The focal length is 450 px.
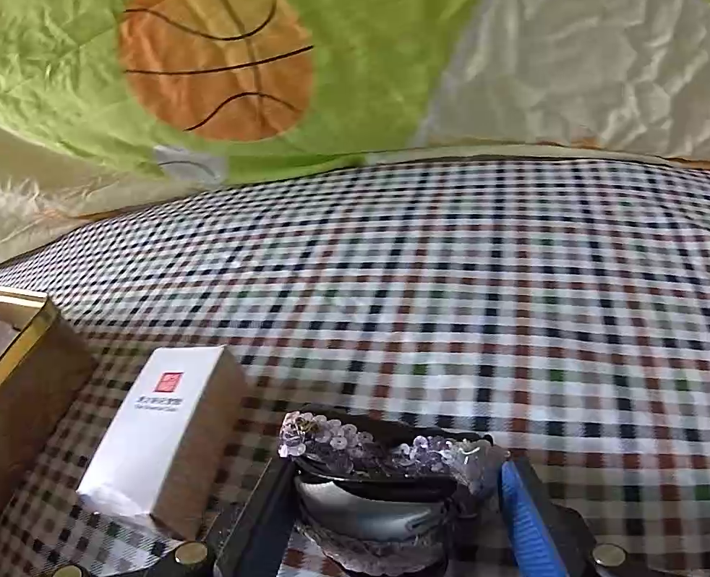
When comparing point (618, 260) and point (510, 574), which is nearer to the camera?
point (510, 574)

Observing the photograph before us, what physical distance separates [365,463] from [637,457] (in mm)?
94

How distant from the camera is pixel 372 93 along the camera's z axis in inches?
11.47

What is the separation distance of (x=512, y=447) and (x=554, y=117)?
24.5 cm

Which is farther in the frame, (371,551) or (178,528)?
(178,528)

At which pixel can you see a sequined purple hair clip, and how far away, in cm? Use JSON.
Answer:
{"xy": [385, 491], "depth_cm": 9.7}

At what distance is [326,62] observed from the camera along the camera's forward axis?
0.918 ft

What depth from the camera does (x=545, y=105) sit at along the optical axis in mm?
275

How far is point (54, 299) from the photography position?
1.061ft

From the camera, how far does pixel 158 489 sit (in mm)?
126

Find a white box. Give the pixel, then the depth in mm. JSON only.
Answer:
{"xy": [176, 426], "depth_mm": 146}

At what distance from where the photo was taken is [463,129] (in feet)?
0.99

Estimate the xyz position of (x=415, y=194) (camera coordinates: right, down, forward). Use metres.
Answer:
(0.040, -0.065, 0.298)

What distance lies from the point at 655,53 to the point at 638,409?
0.25 metres

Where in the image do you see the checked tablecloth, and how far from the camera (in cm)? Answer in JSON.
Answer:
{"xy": [573, 325], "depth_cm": 17.6}

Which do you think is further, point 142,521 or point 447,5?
point 447,5

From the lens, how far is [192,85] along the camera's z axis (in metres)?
0.30

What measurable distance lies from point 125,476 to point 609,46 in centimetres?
35.5

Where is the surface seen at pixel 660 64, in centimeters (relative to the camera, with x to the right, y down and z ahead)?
(20.4, -16.7, 22.8)

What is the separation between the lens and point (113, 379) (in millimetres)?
218
